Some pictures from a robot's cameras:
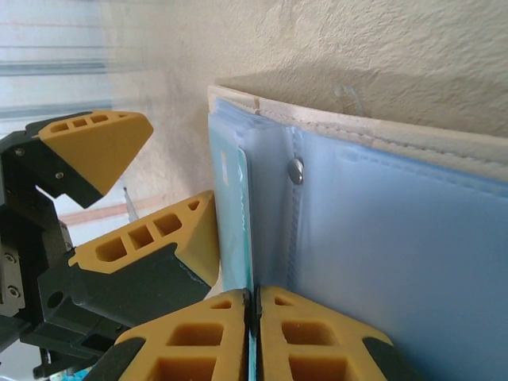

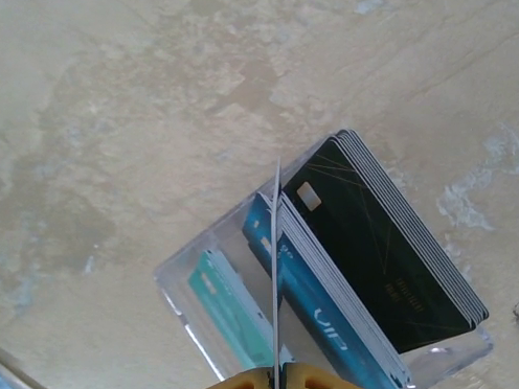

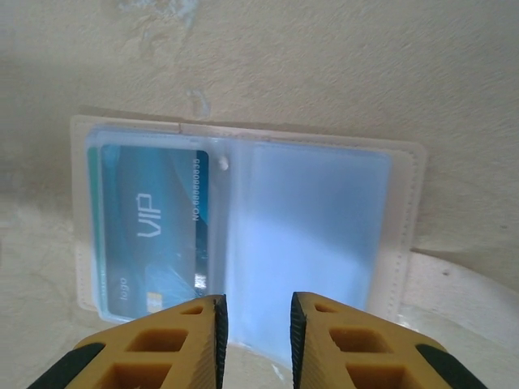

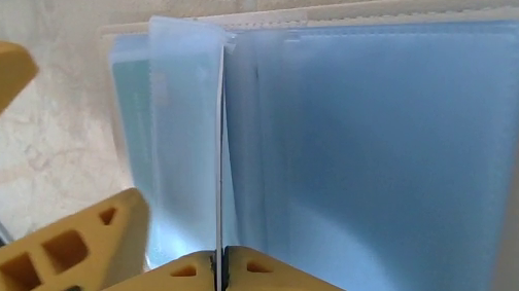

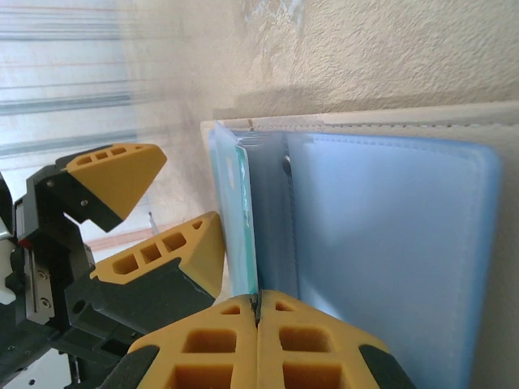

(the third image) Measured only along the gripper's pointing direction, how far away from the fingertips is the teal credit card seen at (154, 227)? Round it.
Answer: 0.05 m
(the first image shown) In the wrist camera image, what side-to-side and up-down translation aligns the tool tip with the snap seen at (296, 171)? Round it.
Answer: 0.01 m to the right and 0.04 m up
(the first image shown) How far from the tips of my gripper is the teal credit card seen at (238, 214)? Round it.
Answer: 0.03 m
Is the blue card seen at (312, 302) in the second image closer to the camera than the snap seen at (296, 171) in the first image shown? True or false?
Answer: False
